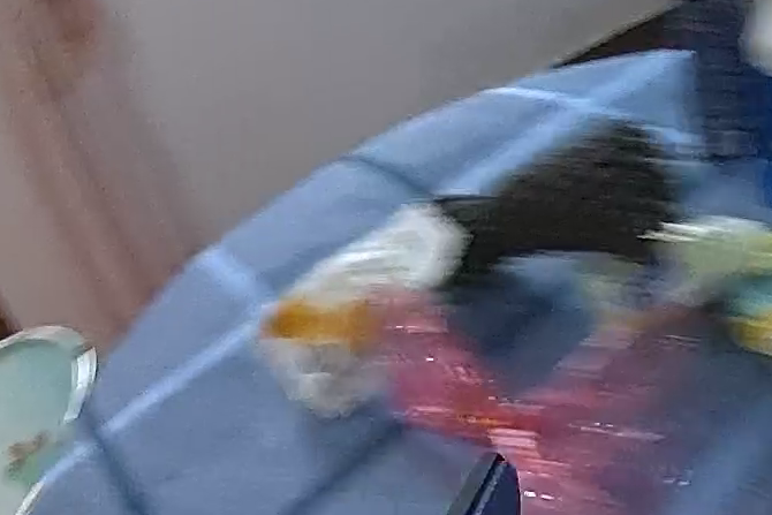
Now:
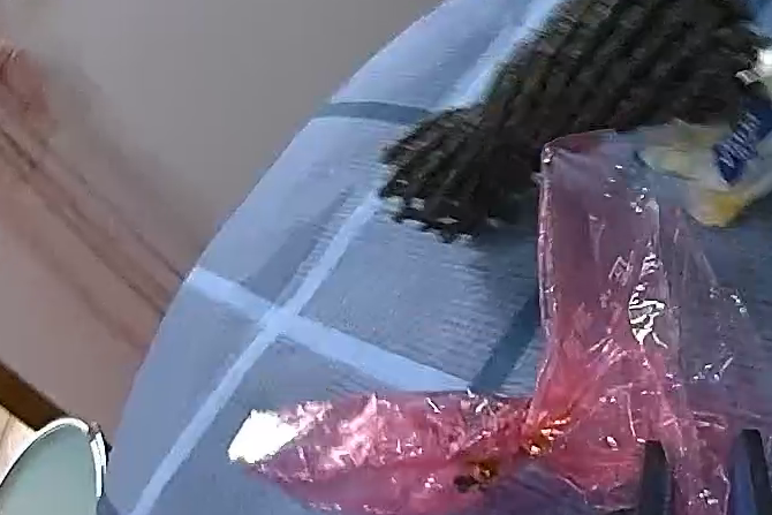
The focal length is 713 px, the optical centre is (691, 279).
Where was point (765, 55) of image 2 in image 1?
[665, 226]
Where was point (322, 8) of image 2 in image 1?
[358, 44]
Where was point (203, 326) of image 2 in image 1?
[200, 301]
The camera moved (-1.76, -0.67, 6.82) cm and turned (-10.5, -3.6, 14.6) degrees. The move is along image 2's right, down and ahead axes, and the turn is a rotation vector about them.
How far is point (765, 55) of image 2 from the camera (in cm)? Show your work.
Match in image 1: (665, 226)
Lens distortion: too large to triangulate
Depth by eye: about 16.3 cm
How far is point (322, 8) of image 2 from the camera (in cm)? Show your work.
Match in image 1: (358, 44)
Lens distortion: too large to triangulate
Depth by eye: about 126.5 cm
